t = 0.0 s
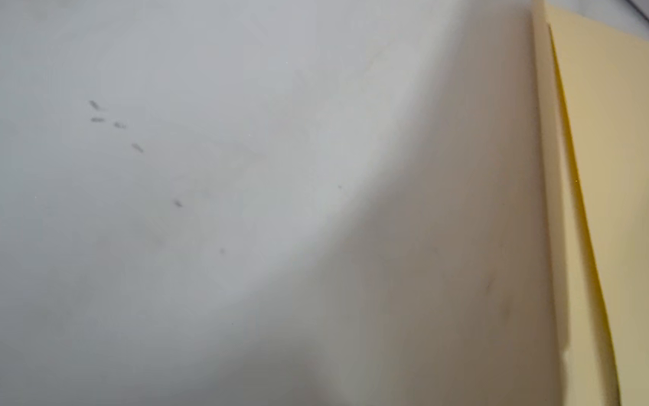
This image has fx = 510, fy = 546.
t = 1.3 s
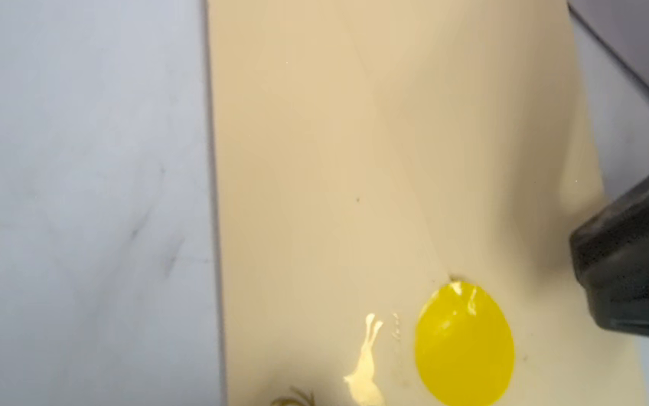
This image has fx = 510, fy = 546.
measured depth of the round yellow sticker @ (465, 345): 4.6 inches
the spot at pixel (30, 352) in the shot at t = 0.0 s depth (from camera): 3.5 inches
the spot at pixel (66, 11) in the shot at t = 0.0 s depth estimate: 3.8 inches
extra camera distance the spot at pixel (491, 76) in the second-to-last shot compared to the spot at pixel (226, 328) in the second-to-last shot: 1.4 inches
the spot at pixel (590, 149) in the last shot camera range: 5.7 inches
